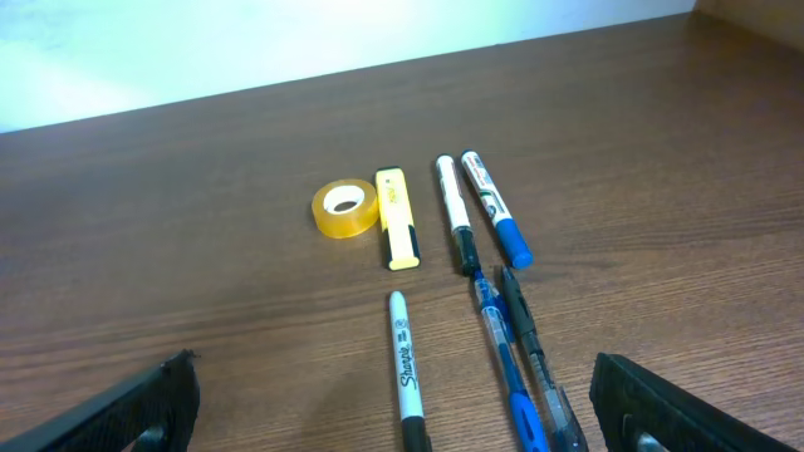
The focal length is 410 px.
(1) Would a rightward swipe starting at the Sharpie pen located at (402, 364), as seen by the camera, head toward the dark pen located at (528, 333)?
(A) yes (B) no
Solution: A
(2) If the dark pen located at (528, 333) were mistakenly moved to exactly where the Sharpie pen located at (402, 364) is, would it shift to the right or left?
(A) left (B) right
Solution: A
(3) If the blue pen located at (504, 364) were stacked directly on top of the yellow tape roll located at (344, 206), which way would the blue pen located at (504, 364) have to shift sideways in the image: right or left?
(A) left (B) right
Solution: A
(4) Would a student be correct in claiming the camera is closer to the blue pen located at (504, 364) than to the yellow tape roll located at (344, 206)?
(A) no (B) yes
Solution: B
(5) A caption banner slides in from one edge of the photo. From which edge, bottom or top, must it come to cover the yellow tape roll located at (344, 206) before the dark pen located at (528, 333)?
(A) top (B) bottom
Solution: A
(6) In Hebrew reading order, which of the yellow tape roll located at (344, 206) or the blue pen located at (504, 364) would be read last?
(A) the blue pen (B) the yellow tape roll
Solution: B
